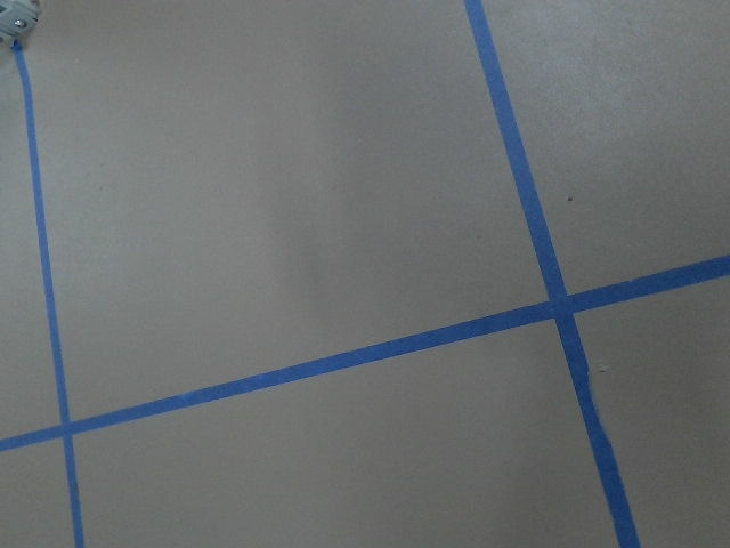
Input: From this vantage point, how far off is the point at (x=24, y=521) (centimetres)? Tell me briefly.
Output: Close to 44.0 cm.
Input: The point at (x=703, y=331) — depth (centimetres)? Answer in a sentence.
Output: The camera is 26.6 cm from the point at (x=703, y=331).
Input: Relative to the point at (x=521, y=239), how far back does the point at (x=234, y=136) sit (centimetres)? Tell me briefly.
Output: Estimated 8.7 cm.
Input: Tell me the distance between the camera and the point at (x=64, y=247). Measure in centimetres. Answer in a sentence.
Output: The camera is 45.0 cm from the point at (x=64, y=247).
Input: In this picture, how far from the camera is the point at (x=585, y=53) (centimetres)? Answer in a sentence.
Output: The depth is 30.1 cm.
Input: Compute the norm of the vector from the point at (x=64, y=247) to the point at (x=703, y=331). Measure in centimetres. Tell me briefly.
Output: About 47.0 cm.
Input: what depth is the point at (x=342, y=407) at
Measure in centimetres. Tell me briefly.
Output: About 33.9 cm.
